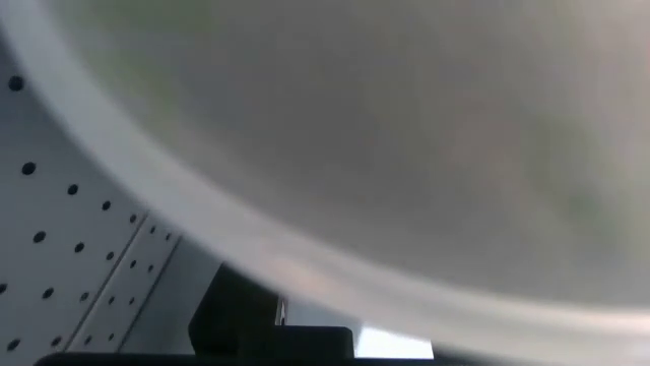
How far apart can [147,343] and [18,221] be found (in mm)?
136

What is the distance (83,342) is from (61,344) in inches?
0.66

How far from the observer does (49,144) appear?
5.37 inches

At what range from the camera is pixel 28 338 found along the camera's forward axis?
0.516 feet

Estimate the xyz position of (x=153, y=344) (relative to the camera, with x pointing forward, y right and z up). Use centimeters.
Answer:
(23.3, -12.1, -11.1)

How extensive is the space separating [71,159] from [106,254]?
66 mm

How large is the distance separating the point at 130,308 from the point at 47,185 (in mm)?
120

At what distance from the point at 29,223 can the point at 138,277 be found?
9.5 centimetres

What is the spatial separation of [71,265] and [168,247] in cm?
7.8

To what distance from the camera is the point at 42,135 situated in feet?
0.439

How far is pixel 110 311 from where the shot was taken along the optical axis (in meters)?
0.207

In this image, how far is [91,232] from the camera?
172mm

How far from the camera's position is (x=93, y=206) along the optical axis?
0.168 metres

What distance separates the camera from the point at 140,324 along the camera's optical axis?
233 mm

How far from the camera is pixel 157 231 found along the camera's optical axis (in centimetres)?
22.7

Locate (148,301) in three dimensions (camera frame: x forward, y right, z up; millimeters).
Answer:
(239, -128, -83)

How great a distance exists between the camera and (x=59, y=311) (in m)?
0.170

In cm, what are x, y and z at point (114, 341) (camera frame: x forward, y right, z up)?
(21.9, -14.1, -10.3)
